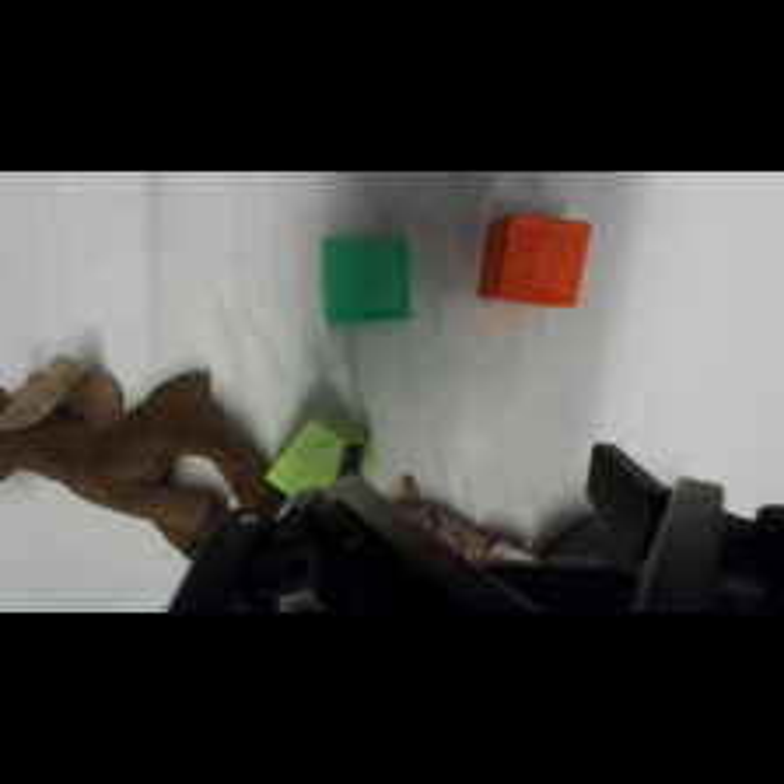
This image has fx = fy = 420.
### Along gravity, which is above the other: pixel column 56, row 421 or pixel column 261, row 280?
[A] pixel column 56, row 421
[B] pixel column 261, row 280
[A] pixel column 56, row 421

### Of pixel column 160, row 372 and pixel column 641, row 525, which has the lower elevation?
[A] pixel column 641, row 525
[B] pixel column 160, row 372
[B] pixel column 160, row 372

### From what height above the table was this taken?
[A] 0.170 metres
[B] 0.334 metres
[B] 0.334 metres

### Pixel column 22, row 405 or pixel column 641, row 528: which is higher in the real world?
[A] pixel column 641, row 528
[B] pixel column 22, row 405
[A] pixel column 641, row 528

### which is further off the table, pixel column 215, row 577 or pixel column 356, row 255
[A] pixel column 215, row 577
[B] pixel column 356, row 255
[A] pixel column 215, row 577

